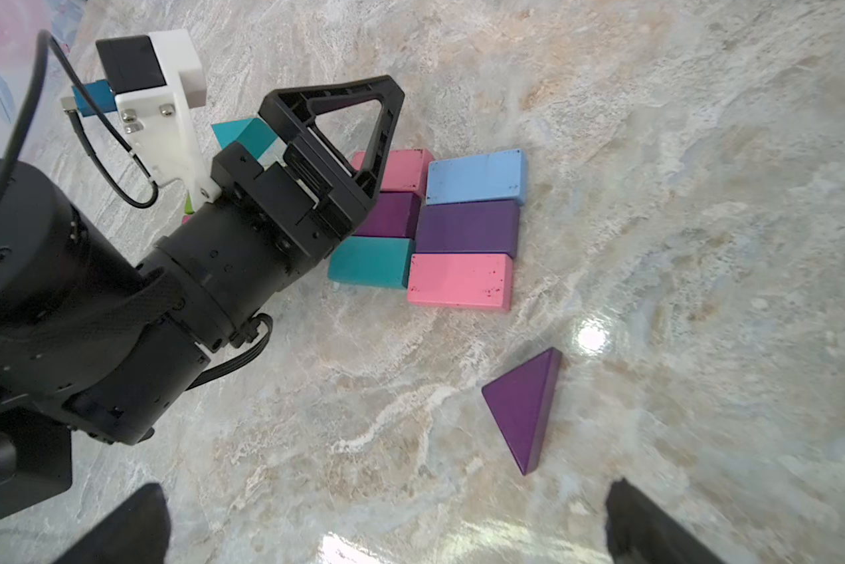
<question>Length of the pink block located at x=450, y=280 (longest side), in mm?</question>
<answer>about 63 millimeters</answer>
